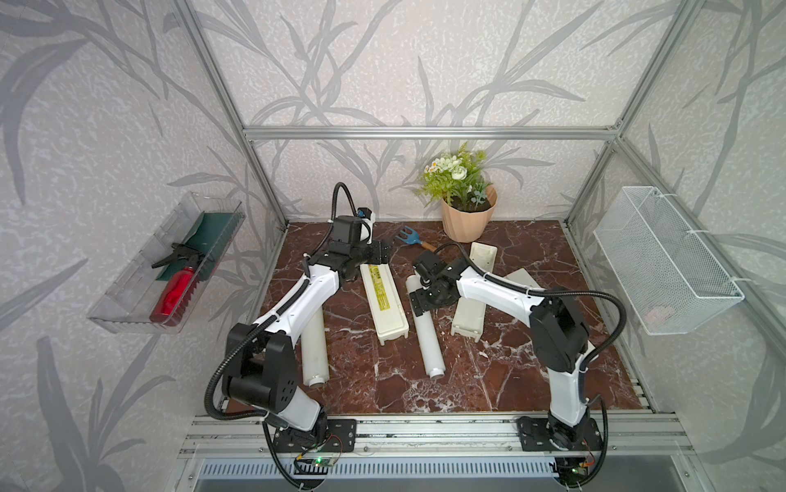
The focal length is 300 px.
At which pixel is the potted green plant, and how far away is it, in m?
(457, 180), 0.933 m
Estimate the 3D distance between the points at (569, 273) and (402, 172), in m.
0.70
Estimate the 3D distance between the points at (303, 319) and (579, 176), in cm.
107.5
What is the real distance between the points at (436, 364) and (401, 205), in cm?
63.7
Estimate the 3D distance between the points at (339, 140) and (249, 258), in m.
0.50
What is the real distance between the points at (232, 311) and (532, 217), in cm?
116.4
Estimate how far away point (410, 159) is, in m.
1.06
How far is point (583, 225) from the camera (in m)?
1.19
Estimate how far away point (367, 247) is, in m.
0.78
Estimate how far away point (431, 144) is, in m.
1.02
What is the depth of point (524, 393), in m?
0.82
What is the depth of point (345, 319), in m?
0.95
